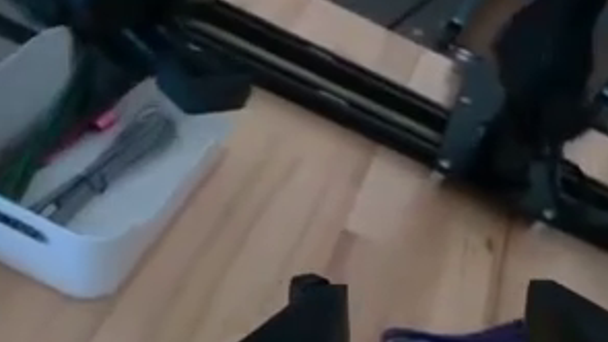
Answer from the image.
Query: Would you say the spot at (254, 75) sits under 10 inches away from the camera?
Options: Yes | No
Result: No
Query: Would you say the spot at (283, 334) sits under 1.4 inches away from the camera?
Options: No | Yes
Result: No
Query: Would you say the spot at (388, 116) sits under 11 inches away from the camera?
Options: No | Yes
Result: No
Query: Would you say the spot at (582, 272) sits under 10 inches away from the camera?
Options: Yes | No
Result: No
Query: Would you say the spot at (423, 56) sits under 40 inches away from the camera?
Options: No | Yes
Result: Yes
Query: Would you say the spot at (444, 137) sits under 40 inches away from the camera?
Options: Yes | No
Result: Yes
